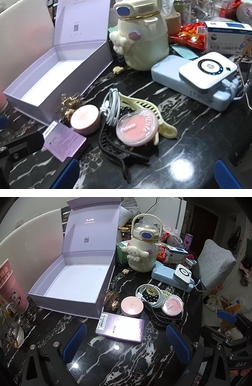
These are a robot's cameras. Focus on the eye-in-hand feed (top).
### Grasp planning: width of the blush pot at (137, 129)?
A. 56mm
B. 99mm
A. 56mm

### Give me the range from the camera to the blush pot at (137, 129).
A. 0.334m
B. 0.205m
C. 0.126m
B. 0.205m

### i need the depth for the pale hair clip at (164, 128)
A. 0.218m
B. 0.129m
A. 0.218m

